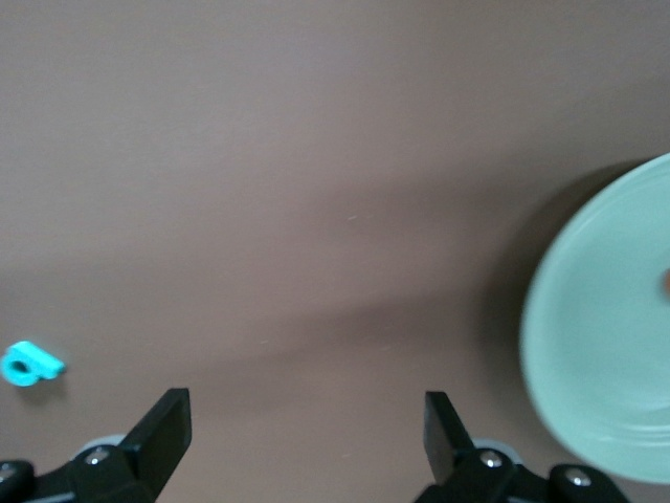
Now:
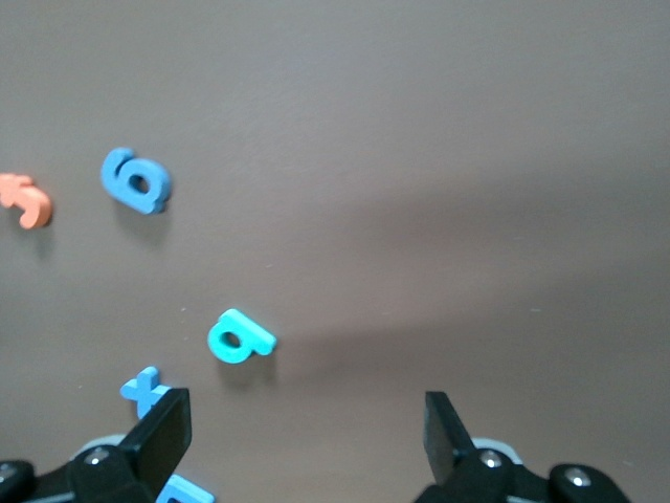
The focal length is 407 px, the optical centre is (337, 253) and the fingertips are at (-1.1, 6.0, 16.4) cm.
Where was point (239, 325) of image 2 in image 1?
[24, 355]
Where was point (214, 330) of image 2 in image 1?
[4, 360]
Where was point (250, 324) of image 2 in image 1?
[38, 353]
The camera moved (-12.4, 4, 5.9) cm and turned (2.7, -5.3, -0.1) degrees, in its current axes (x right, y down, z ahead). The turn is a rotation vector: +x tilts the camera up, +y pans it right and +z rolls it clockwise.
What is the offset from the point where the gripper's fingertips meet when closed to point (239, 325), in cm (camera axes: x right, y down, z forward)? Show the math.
In image 1: (24, 355)
Lens distortion: small
Corrected for the turn = (24, 355) rotated by (-2.7, 5.3, 0.1) degrees = (77, 368)
Disparity in x = 77 − 239 = -162 px
Pixels from centre = 77 − 337 = -260 px
Depth = (focal length × move right − pixels from centre × move ahead) ÷ disparity = (407 × (-12.4) − (-260) × 5.9) ÷ (-162) = (-5046.8 − (-1534)) ÷ (-162) = -3512.8 ÷ (-162) = 21.7 cm
Right of the camera = (x − centre x) × depth ÷ focal length = (239 − 337) × 21.7 ÷ 407 = -5.2 cm
Down from the camera = (y − centre y) × depth ÷ focal length = (325 − 253) × 21.7 ÷ 407 = 3.8 cm
Offset = (right, down, depth) − fingertips = (-5.2, 3.8, 21.7) − (-1.1, 6.0, 16.4) = (-4.1, -2.2, 5.3) cm
Between the fingers? no
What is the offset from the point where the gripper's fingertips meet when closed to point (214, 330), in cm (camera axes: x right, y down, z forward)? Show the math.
In image 1: (4, 360)
Lens distortion: small
Corrected for the turn = (4, 360) rotated by (-2.7, 5.3, 0.1) degrees = (59, 372)
Disparity in x = 59 − 214 = -155 px
Pixels from centre = 59 − 337 = -278 px
Depth = (focal length × move right − pixels from centre × move ahead) ÷ disparity = (407 × (-12.4) − (-278) × 5.9) ÷ (-155) = (-5046.8 − (-1640.2)) ÷ (-155) = -3406.6 ÷ (-155) = 22.0 cm
Right of the camera = (x − centre x) × depth ÷ focal length = (214 − 337) × 22.0 ÷ 407 = -6.6 cm
Down from the camera = (y − centre y) × depth ÷ focal length = (330 − 253) × 22.0 ÷ 407 = 4.2 cm
Offset = (right, down, depth) − fingertips = (-6.6, 4.2, 22.0) − (-1.1, 6.0, 16.4) = (-5.5, -1.8, 5.6) cm
Between the fingers? no
